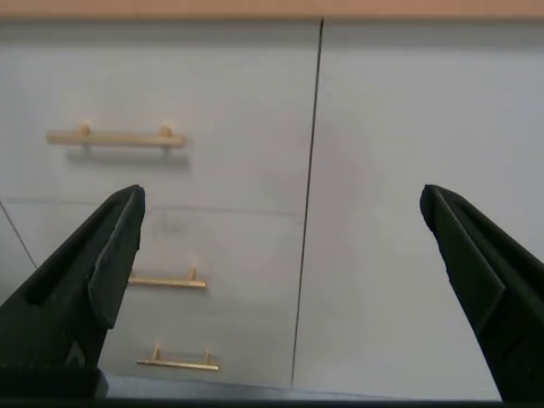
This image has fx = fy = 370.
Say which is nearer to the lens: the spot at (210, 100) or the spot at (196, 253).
The spot at (210, 100).

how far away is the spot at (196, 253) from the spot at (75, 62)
26.4 centimetres.

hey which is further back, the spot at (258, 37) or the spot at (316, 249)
The spot at (316, 249).

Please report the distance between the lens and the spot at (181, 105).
34.9 centimetres.

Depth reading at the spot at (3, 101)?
35.8 centimetres.

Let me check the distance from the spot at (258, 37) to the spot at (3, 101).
26.6 centimetres.

